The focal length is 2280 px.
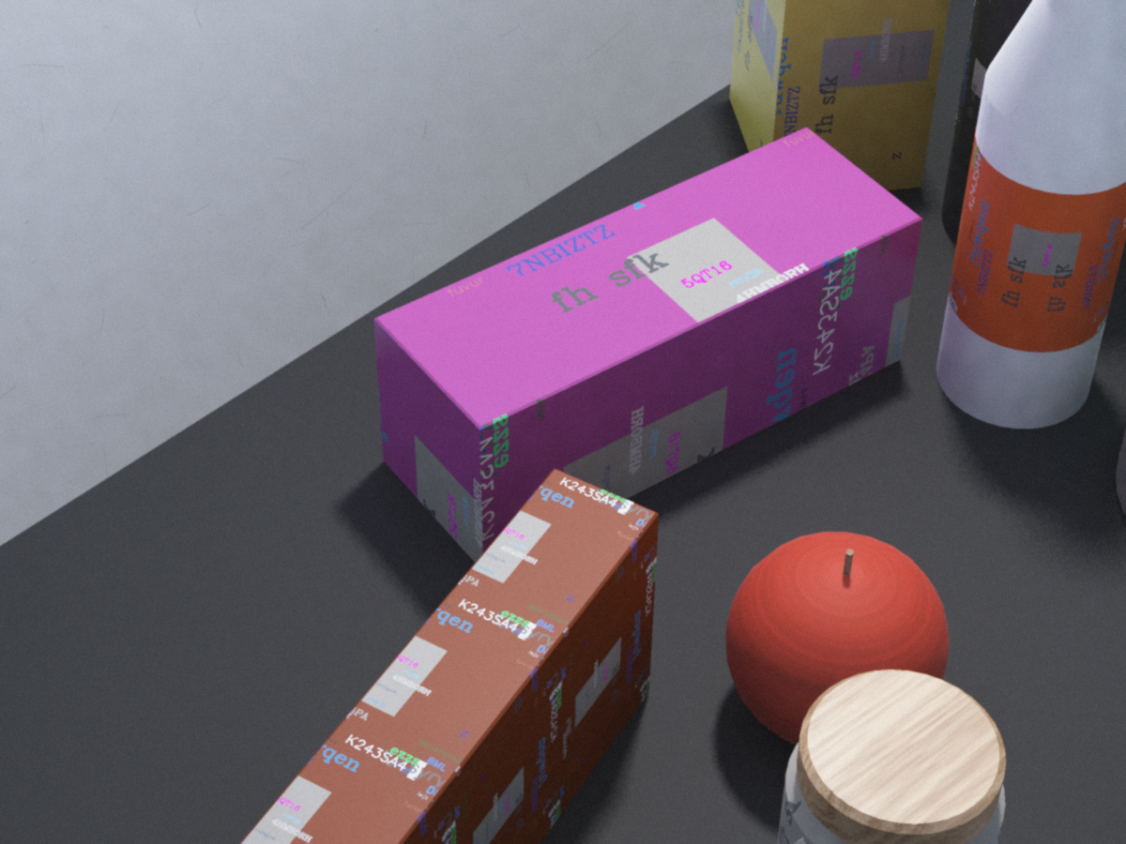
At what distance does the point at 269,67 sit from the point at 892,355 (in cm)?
57.3

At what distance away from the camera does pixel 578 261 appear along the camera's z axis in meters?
0.83

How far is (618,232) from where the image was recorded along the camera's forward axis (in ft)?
2.77

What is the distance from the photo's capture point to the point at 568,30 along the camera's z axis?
5.075ft

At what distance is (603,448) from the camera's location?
0.82m

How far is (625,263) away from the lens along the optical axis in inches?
32.73

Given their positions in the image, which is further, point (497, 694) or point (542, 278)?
point (542, 278)

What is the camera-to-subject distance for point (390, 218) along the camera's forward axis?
1.51 m

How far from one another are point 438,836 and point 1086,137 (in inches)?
12.98

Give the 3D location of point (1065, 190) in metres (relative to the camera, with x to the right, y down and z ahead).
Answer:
(0.175, -0.081, 0.795)

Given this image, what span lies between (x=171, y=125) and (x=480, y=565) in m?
0.68

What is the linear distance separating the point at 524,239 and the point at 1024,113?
0.25 metres

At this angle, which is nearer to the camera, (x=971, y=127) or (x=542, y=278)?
(x=542, y=278)

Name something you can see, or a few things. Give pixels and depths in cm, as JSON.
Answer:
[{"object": "box", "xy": [646, 336], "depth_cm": 80.4}]

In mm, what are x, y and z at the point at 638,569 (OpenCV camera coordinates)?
(24, 47, 722)

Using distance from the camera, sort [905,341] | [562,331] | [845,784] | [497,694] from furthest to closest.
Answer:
[905,341] → [562,331] → [497,694] → [845,784]

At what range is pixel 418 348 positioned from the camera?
79.8 centimetres

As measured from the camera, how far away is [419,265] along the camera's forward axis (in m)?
1.56
